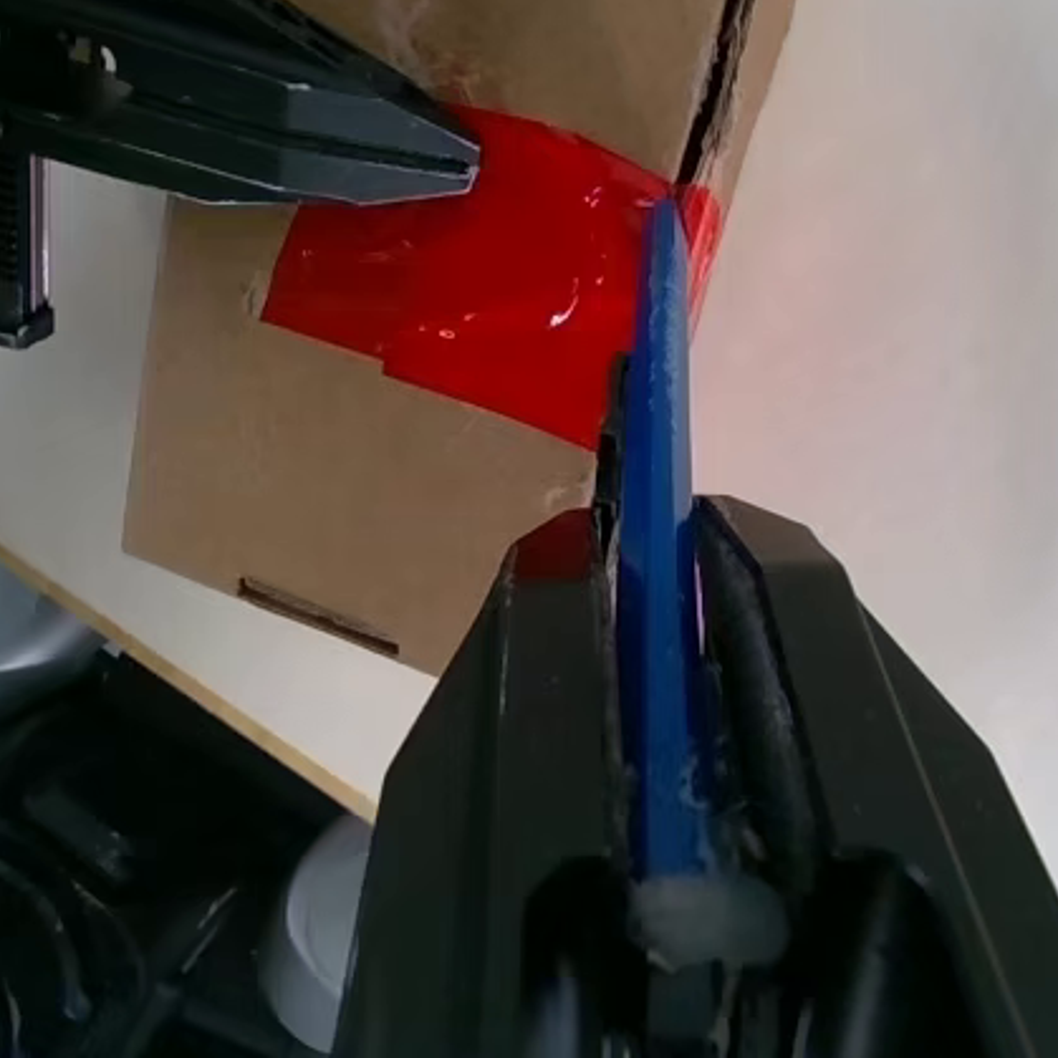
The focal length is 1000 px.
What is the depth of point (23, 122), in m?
0.148
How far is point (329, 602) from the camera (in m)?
0.181
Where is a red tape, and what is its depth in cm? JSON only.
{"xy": [491, 299], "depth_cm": 15.8}
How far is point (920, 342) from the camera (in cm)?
21.3
